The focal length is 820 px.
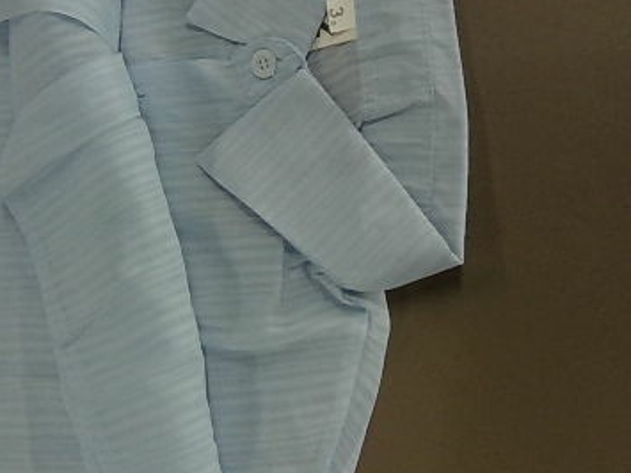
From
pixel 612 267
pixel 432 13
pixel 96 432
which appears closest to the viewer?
pixel 612 267

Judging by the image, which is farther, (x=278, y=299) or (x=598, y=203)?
(x=278, y=299)

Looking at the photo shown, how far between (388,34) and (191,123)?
97 millimetres

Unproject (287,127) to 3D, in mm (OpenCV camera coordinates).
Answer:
(-12, -47, 351)

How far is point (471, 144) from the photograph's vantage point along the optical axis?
13.03 inches

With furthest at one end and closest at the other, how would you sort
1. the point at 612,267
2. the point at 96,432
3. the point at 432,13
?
1. the point at 96,432
2. the point at 432,13
3. the point at 612,267

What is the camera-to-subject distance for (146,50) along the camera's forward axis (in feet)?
1.232

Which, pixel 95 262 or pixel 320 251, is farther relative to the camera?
pixel 95 262

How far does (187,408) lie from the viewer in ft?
1.137

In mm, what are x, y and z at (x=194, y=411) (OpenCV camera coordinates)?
(-50, 73, 347)

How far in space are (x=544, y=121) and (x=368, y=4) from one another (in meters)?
0.087

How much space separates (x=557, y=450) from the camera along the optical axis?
314 mm

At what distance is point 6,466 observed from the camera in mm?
371

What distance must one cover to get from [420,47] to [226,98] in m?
0.088

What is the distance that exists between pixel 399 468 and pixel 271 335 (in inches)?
2.85

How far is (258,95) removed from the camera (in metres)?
0.356

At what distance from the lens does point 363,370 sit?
13.17 inches

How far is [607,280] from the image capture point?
314 millimetres

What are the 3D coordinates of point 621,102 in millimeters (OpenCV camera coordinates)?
(117, -51, 316)

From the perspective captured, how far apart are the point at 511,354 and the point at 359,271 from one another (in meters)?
0.065

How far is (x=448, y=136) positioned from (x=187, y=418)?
158mm

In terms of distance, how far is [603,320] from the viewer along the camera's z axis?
313 mm

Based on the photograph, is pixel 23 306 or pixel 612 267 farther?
pixel 23 306
